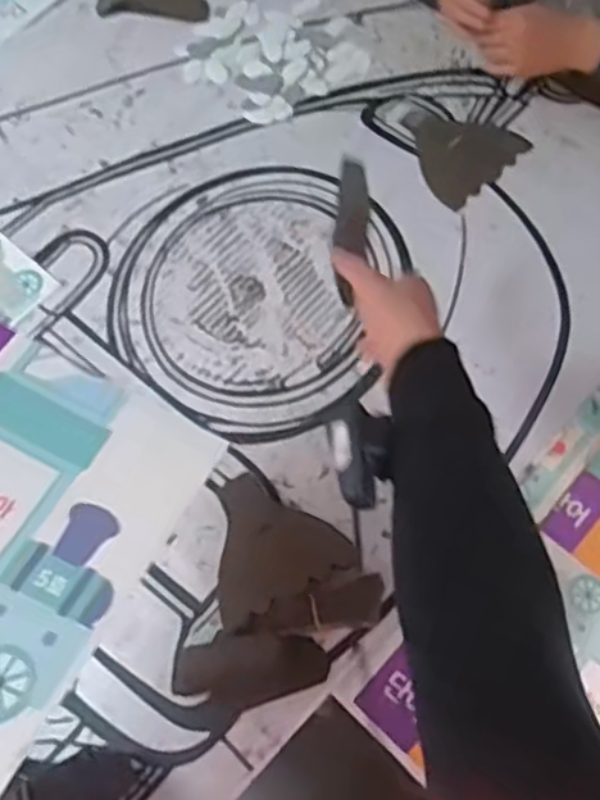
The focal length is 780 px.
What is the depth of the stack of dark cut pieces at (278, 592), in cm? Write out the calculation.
Edges: (250, 473), (193, 696)
Actual size ≈ 23.9 cm
Apparent size = √((250 − 193)² + (696 − 473)²) = 230 px
Depth = focal length × actual size / apparent size = 780 × 23.9 / 230 = 81.1 cm
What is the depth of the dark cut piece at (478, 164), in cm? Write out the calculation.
Edges: (441, 203), (518, 134)
Actual size ≈ 13.9 cm
Apparent size = √((518 − 441)² + (203 − 134)²) = 103 px
Depth = focal length × actual size / apparent size = 780 × 13.9 / 103 = 105.3 cm
